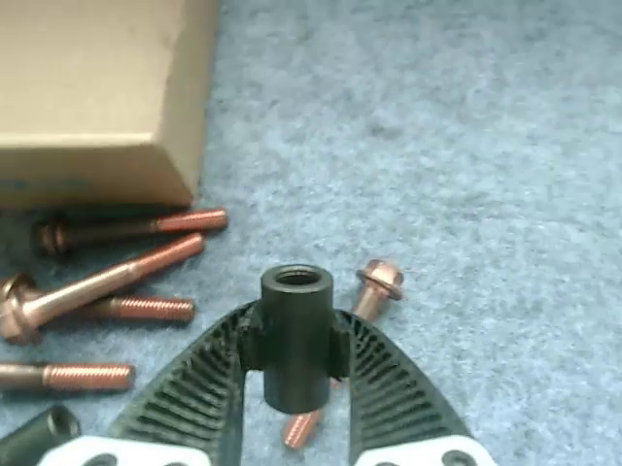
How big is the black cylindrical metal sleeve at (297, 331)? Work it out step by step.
Actual size ~ 3.9 cm
Opposite edges: (297, 265), (297, 413)
Size in pixels = 413 - 265 = 148 px
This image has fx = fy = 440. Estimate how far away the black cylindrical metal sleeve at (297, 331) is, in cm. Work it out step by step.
Distance = focal length * actual size / size in pixels = 440 * 3.9 / 148 = 11.6 cm
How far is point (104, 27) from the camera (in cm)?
21.5
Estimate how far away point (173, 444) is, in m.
0.078
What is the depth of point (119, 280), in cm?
16.6
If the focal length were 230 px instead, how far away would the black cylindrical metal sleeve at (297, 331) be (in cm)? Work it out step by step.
Distance = focal length * actual size / size in pixels = 230 * 3.9 / 148 = 6.1 cm
